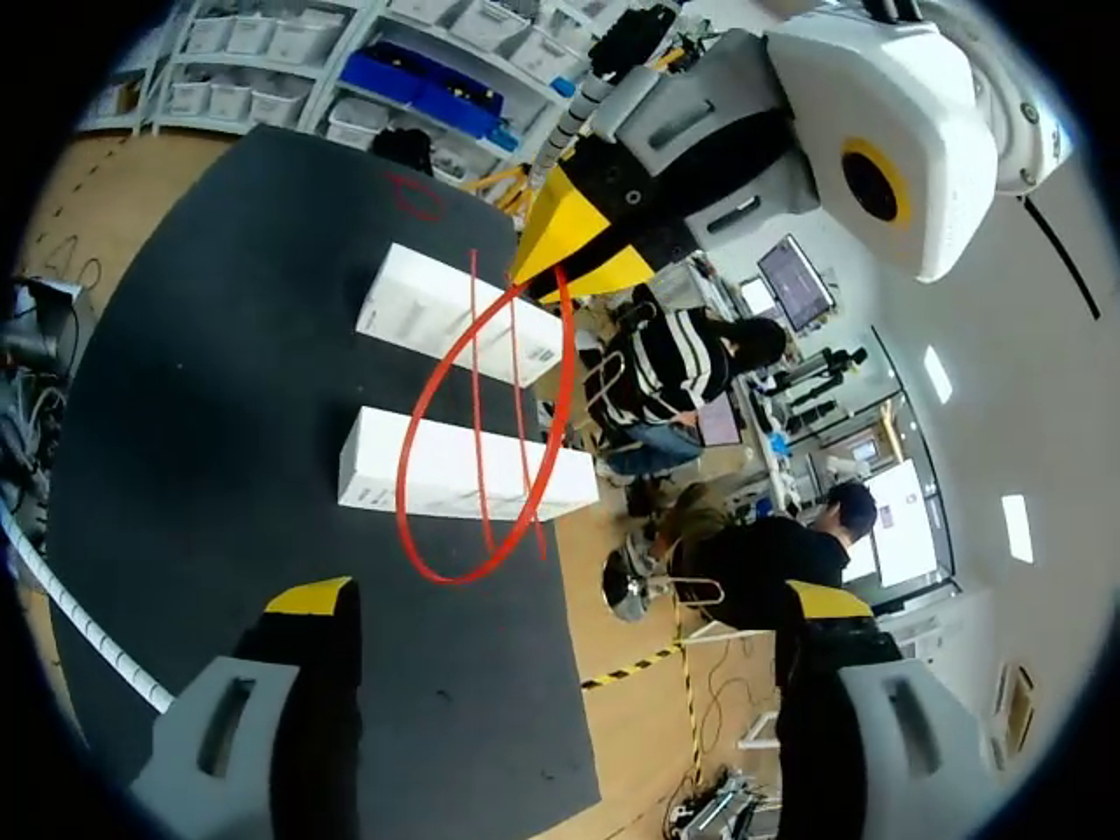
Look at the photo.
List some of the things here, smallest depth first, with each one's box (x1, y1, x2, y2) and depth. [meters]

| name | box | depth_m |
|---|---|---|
| white rectangular box | [338, 408, 598, 522] | 0.308 |
| white rectangular box | [357, 243, 564, 385] | 0.389 |
| computer monitor | [698, 394, 742, 446] | 1.570 |
| computer monitor | [758, 234, 835, 332] | 1.912 |

